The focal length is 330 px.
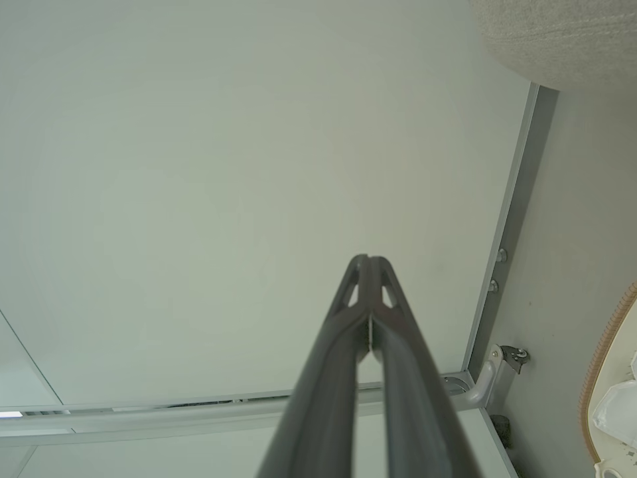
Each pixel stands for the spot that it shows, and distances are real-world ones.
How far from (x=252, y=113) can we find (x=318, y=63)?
0.458 ft

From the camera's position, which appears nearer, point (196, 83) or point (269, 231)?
point (196, 83)

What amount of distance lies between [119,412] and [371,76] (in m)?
1.024

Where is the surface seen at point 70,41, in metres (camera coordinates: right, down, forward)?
(-0.380, -0.303, 0.545)

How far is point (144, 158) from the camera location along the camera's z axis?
24.49 inches

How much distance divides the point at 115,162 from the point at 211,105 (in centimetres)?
20.4

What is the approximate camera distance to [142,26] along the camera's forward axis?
537 mm

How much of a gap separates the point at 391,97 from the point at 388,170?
0.127 meters

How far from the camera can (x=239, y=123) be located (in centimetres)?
59.8

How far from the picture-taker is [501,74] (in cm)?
55.6

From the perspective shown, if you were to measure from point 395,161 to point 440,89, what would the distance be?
14.4cm

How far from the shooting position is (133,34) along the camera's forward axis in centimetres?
54.1

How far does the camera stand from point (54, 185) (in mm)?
638

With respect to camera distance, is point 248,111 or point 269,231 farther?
point 269,231

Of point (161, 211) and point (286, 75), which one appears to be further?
point (161, 211)

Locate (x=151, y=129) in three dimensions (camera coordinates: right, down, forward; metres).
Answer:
(-0.283, -0.187, 0.601)

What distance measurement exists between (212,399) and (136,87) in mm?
752

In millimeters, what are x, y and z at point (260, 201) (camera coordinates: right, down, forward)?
(-111, -72, 658)

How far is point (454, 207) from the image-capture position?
2.141ft

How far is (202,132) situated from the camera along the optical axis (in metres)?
0.604

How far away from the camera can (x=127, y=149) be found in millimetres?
615
